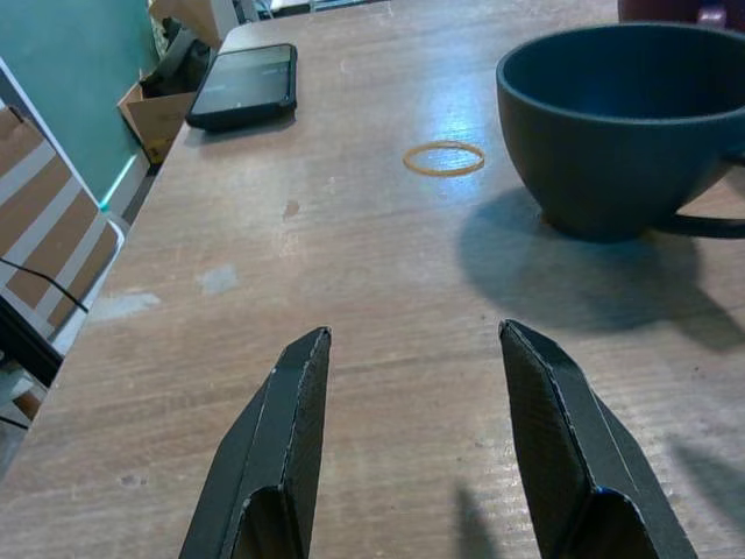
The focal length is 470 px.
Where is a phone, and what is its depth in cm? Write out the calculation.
Position in the image: (257, 90)
Edges: (195, 96), (294, 80)
Apparent size = √((294 - 195)² + (96 - 80)²) = 100 px
True size ≈ 7.6 cm
Depth = focal length · true size / apparent size = 470 · 7.6 / 100 = 35.7 cm
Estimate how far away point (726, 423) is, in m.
0.14
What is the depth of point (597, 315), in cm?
17.0
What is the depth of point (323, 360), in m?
0.10
